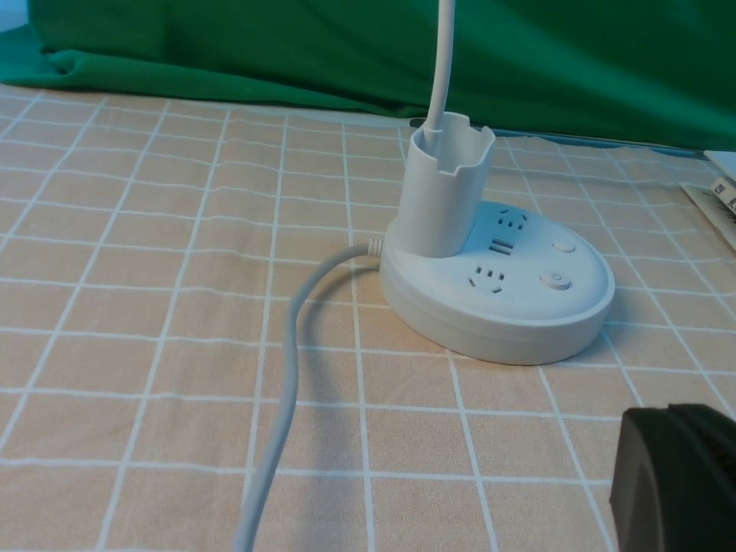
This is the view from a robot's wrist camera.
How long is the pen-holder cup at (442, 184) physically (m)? about 0.076 m
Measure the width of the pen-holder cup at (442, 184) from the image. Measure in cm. about 4.1 cm
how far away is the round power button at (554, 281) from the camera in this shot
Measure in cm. about 36.5 cm
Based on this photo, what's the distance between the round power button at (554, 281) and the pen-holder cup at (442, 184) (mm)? about 80 mm
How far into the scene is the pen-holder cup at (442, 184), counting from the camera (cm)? about 34.2 cm
